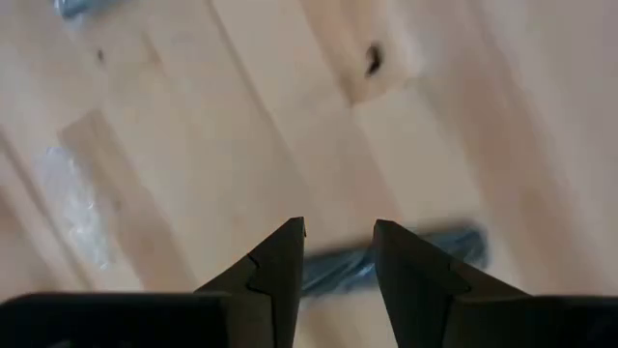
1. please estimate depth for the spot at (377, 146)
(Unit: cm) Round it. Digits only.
18
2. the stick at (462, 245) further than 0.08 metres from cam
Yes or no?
Yes
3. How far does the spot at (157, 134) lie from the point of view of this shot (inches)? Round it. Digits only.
8
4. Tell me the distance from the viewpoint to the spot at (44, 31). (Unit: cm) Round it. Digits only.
19
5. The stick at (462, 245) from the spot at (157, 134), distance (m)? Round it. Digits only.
0.19
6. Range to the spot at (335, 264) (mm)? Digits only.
189
